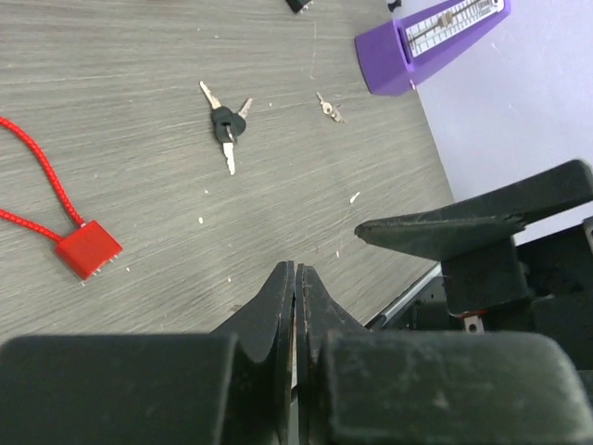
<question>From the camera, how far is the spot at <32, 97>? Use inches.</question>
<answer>roughly 11.8 inches</answer>
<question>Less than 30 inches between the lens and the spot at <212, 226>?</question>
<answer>yes</answer>
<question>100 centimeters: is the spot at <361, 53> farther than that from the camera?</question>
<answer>no</answer>
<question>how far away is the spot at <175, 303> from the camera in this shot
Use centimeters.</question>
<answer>roughly 34.2 centimeters</answer>
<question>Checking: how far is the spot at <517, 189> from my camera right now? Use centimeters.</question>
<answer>roughly 21.1 centimeters</answer>
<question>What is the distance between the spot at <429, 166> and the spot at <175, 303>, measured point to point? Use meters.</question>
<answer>roughly 0.520 meters</answer>
